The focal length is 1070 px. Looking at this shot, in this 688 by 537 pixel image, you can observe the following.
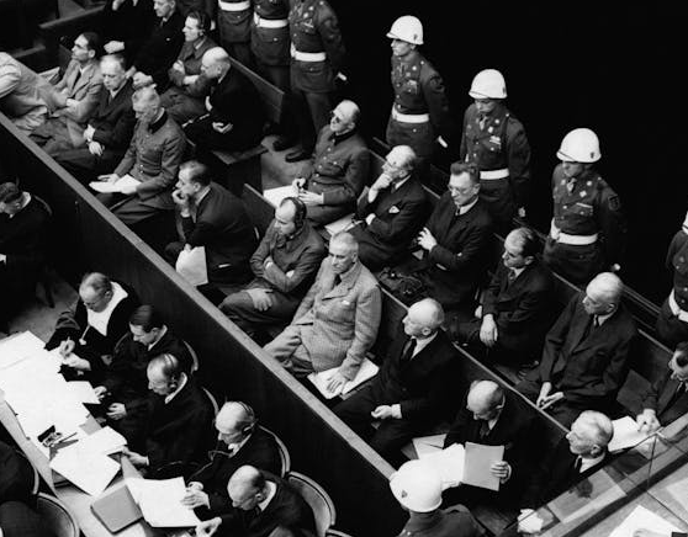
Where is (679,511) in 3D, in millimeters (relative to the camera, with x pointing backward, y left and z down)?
(-4035, -1253, 909)

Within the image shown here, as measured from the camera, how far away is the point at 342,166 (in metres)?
7.19

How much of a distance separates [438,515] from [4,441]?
2.50 meters

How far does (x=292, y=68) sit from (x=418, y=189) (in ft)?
6.55

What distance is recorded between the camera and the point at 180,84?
8409 millimetres

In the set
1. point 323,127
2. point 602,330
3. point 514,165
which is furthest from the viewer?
point 323,127

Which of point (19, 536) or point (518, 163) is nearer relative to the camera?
point (19, 536)

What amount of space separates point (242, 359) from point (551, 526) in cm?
236

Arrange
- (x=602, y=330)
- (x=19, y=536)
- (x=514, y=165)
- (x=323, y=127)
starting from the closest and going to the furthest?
(x=19, y=536) → (x=602, y=330) → (x=514, y=165) → (x=323, y=127)

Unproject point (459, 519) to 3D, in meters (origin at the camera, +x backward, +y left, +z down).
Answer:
(-4.68, -0.50, 1.09)

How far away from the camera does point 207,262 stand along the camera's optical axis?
681cm

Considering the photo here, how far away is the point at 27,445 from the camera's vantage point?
18.1ft

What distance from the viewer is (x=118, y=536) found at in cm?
494

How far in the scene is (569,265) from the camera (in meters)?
6.34

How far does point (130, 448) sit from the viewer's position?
5.63 m

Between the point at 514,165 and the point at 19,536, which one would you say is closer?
the point at 19,536

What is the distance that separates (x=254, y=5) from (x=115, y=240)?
2629 mm

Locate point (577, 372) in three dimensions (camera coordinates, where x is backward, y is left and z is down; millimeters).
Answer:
(-5722, -1240, 553)

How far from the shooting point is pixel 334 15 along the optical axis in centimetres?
779

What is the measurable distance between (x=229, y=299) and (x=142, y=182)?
1.43 metres

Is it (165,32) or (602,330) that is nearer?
(602,330)

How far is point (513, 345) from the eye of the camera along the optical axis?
6151 millimetres

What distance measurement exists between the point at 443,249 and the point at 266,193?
58.1 inches
